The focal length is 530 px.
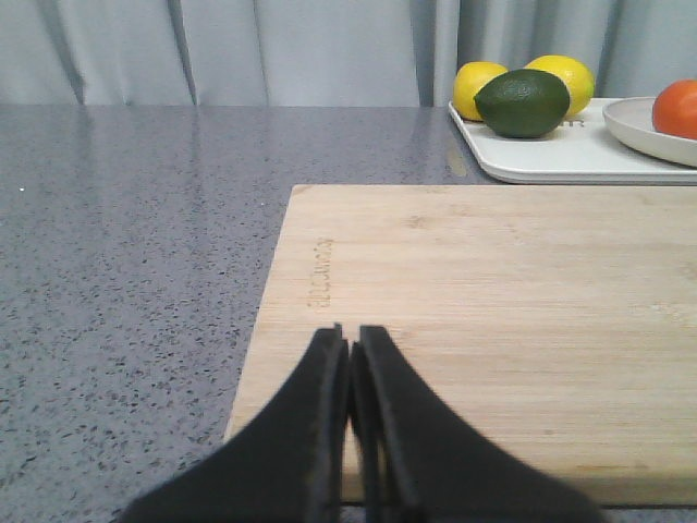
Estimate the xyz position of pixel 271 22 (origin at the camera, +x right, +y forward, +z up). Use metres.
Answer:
(-0.090, 0.622, 0.249)

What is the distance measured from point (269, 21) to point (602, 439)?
57.5 centimetres

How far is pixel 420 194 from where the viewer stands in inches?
14.18

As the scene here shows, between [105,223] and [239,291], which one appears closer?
[239,291]

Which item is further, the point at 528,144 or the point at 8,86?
the point at 8,86

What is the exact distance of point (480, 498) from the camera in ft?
0.199

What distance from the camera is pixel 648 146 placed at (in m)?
0.458

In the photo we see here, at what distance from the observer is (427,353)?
0.210 m

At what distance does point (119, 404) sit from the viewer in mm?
207

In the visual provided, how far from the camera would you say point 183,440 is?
0.191 m

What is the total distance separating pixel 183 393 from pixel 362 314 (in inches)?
3.12

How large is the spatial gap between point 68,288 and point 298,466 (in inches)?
10.19

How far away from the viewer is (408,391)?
3.51 inches

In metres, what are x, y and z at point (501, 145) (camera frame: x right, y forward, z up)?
(0.145, 0.510, 0.087)

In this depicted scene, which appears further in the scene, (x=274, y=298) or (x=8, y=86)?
(x=8, y=86)

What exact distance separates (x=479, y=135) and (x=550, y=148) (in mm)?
71

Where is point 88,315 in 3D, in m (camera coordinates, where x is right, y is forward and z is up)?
(-0.126, 0.260, -0.038)

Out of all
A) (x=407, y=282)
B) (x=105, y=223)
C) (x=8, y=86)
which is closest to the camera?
(x=407, y=282)

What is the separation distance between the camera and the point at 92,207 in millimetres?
379

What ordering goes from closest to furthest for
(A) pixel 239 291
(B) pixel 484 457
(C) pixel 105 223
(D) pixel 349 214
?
(B) pixel 484 457 → (A) pixel 239 291 → (D) pixel 349 214 → (C) pixel 105 223

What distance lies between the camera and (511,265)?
0.898 feet

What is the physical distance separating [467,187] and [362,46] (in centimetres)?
33.4

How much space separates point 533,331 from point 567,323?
0.018 m
